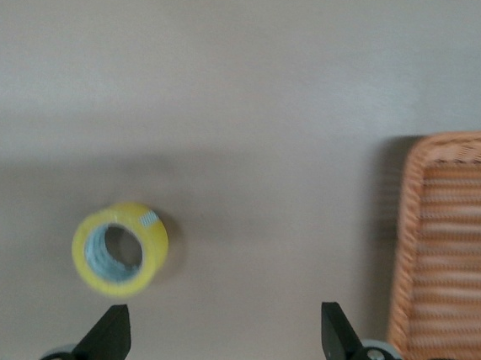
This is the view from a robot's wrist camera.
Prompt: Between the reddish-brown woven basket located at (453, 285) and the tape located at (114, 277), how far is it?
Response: 16.6 inches

